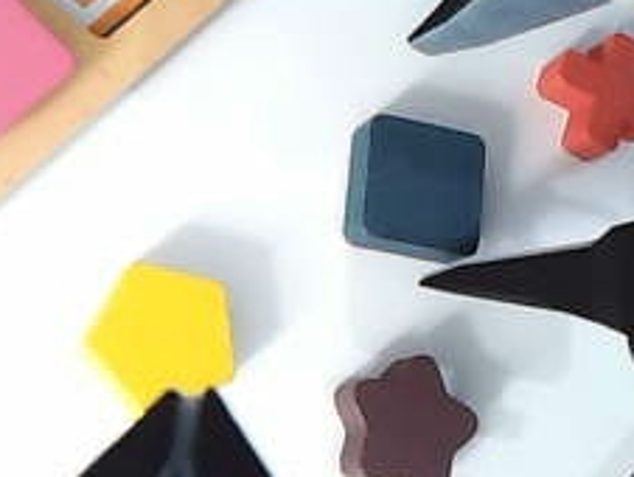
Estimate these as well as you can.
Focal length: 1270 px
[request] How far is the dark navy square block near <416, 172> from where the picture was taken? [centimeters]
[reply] I'd say 30.3 centimeters.
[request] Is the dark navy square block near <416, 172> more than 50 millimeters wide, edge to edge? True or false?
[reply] false
